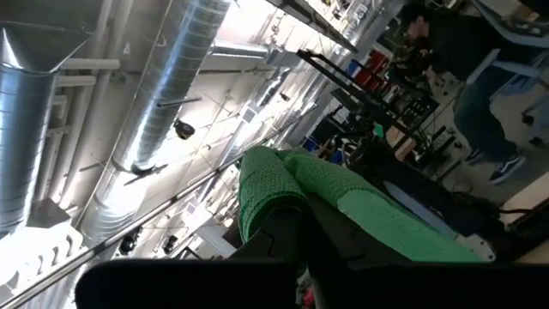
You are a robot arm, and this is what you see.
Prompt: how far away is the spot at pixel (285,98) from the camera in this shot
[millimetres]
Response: 5447 millimetres.

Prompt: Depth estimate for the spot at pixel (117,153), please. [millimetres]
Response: 3117 millimetres.

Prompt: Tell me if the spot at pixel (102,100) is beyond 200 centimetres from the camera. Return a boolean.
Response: True

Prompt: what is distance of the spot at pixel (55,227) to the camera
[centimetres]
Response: 254.7 centimetres.

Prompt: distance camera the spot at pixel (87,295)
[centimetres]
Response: 3.6 centimetres.

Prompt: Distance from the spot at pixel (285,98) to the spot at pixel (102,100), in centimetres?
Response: 343.0 centimetres.

